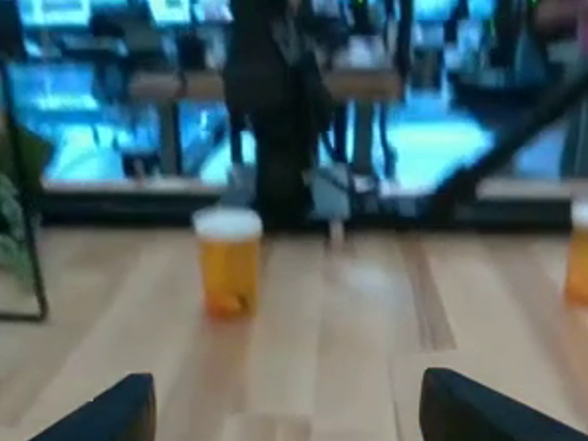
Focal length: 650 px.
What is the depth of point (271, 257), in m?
0.56
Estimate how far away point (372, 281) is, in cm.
50.1
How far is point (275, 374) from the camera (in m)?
0.38
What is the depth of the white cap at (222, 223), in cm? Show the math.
Actual size ≈ 4.6 cm
Opposite edges: (193, 223), (261, 223)
Apparent size = 261 - 193 = 68 px
Distance = focal length · actual size / apparent size = 650 · 4.6 / 68 = 44.0 cm
